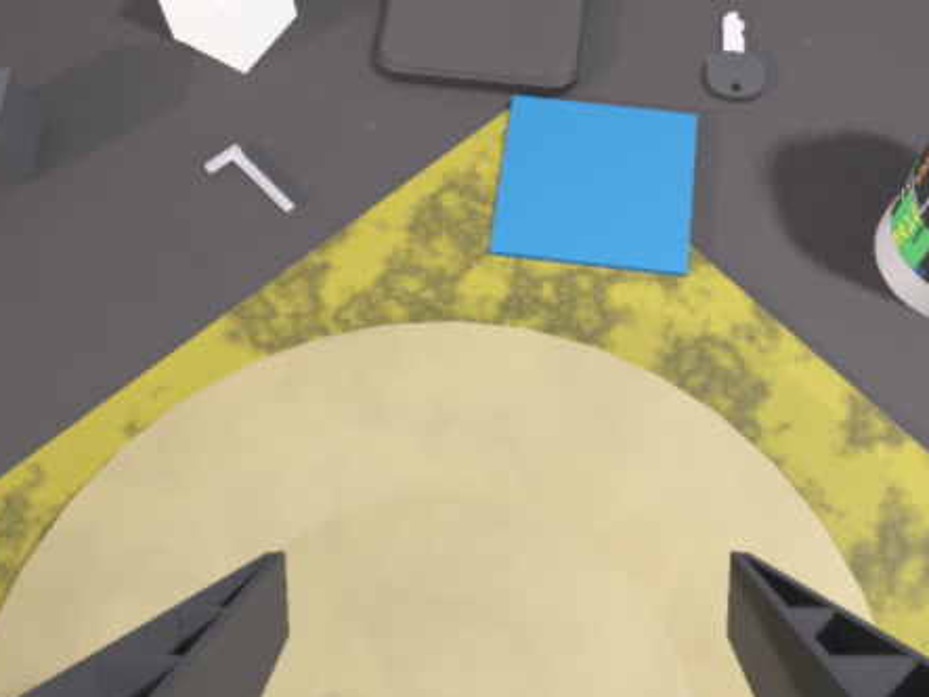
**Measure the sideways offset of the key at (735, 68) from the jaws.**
Lining my fingers up with the key at (735, 68) takes a sideways move of 87 mm right.

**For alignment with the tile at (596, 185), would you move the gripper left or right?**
The tile at (596, 185) is positioned to the gripper's right.

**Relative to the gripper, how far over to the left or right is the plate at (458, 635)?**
Seen from the wrist camera, the plate is offset from the fingertips by 15 mm left.

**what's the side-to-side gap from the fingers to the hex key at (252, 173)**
In the left-right direction, the hex key at (252, 173) is displaced from the claw by 92 mm left.

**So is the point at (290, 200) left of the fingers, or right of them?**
From the hand's current position, the point at (290, 200) is to the left.

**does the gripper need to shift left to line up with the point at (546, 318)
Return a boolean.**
false

